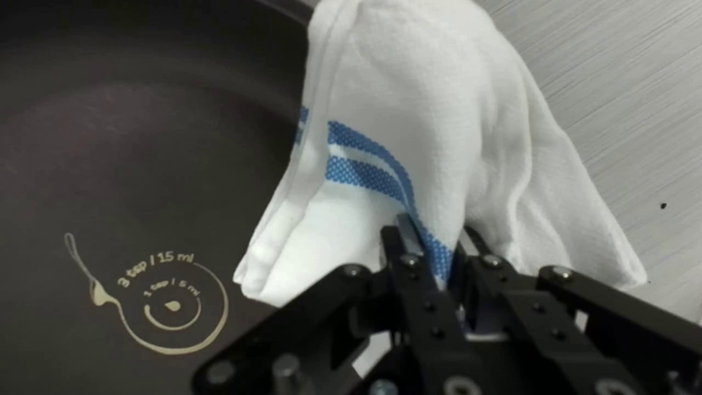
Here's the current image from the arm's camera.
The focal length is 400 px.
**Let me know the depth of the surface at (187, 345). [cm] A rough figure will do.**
23cm.

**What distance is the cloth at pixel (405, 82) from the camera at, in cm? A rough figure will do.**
15cm.

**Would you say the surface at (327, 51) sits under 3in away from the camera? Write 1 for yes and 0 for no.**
0

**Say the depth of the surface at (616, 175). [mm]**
234mm.

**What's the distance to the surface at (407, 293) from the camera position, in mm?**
106mm.

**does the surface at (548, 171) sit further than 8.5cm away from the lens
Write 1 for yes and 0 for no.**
1

